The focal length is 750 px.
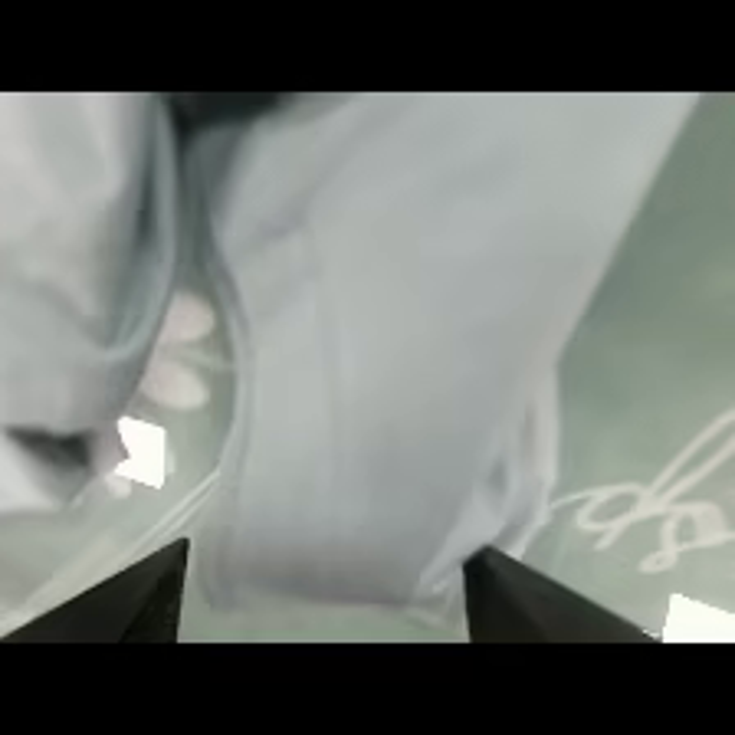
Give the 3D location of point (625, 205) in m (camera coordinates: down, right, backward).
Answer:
(-0.041, 0.061, -0.149)

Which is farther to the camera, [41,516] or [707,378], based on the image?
[41,516]

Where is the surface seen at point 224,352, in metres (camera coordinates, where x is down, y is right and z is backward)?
(-0.015, -0.025, -0.197)

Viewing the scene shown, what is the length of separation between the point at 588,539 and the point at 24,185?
161mm

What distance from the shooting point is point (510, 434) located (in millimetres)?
177

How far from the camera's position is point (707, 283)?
0.149m

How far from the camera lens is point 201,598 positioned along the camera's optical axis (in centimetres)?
23.5

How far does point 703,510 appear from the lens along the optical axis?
167 mm

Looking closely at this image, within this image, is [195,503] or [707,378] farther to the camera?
[195,503]

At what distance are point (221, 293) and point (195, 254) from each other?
12 millimetres

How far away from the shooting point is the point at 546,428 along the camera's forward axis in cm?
17.3

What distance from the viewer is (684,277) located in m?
0.150

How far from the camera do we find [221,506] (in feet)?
0.706

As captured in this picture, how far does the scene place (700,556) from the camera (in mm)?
172

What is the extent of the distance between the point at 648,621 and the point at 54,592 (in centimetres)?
18.9

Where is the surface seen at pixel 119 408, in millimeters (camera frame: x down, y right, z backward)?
(0, -57, -216)

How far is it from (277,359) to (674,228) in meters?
0.093

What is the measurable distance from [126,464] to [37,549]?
5.7 centimetres

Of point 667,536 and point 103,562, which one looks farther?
point 103,562

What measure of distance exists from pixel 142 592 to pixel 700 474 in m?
0.123

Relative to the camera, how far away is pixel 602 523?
0.177 meters
